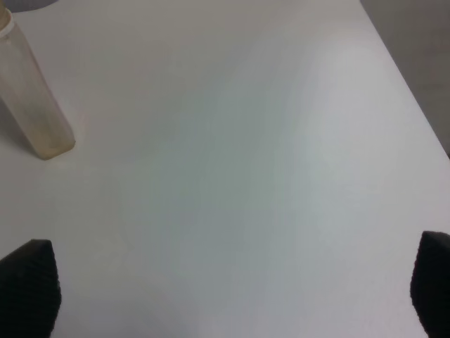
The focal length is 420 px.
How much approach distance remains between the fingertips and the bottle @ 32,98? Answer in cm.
approx. 34.3 cm
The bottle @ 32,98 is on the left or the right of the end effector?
left
